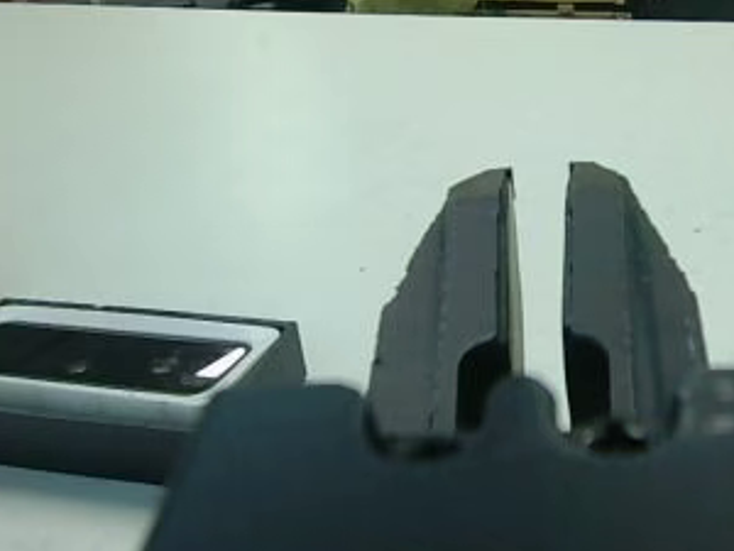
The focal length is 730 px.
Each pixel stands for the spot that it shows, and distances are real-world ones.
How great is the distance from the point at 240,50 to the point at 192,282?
39.0cm

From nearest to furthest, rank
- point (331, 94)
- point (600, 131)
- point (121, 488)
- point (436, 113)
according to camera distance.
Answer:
point (121, 488), point (600, 131), point (436, 113), point (331, 94)

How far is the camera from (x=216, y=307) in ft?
0.970

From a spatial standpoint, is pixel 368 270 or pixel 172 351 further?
pixel 368 270

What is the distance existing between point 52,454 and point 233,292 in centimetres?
9.2

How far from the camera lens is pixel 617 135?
1.284 feet

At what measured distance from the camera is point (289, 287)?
301 mm

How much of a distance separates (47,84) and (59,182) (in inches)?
8.70

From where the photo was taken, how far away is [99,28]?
2.582 ft

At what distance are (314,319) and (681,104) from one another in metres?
0.282

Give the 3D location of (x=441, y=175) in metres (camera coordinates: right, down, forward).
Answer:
(0.038, -0.052, 0.376)

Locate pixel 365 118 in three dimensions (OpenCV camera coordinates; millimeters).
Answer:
(-1, -98, 463)

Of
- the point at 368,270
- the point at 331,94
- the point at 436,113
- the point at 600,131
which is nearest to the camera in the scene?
the point at 368,270

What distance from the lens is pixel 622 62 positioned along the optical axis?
1.671ft

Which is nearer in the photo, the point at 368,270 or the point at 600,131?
the point at 368,270

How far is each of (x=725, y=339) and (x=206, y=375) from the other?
0.162 m

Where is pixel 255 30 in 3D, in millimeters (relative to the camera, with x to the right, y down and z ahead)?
(-105, -234, 720)

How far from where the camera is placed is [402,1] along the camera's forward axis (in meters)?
2.489

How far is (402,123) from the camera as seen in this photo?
1.478 ft

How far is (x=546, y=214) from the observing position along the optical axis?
1.054ft

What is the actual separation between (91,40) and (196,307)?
53.5 centimetres

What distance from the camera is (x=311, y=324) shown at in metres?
0.276

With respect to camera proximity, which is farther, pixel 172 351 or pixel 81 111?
pixel 81 111
